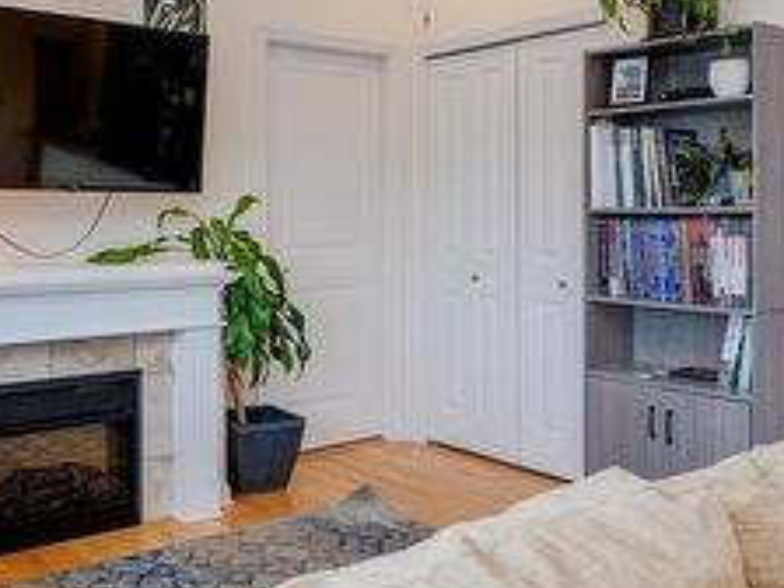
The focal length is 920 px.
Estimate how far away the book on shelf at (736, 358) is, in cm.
299.2
